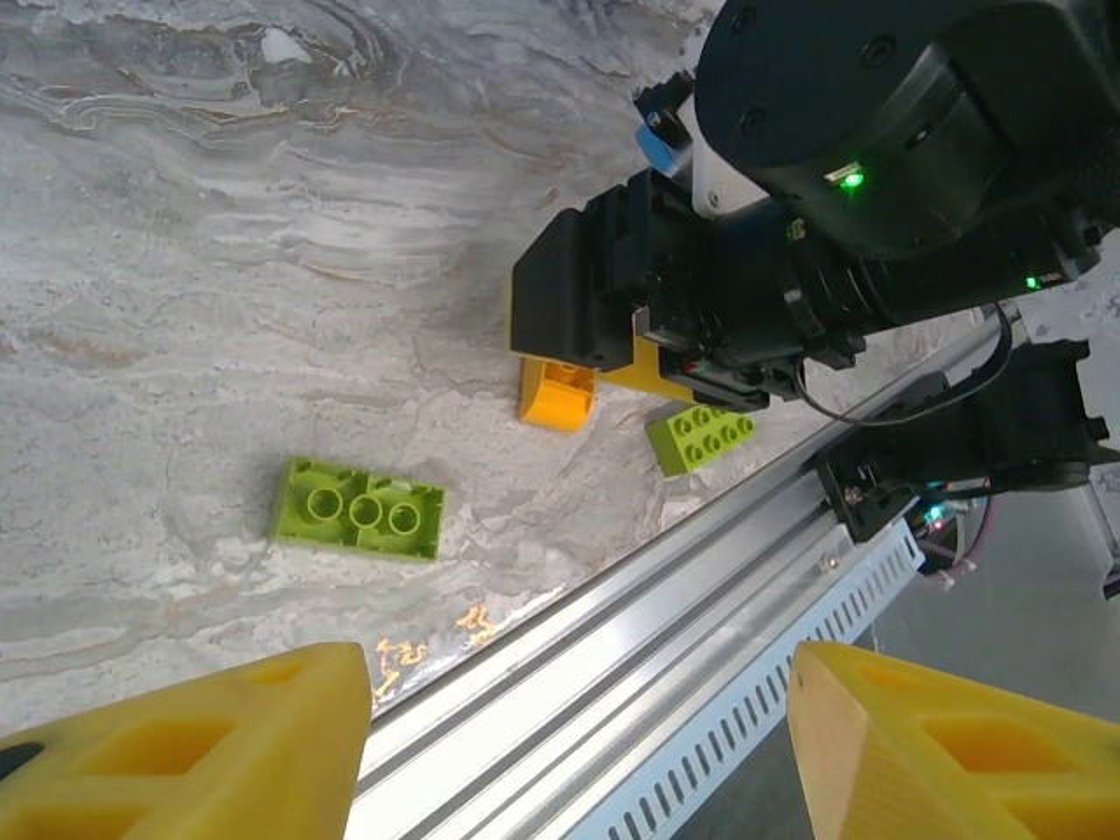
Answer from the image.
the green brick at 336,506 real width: 3.1 cm
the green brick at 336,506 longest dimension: 6.4 cm
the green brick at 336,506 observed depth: 26.7 cm
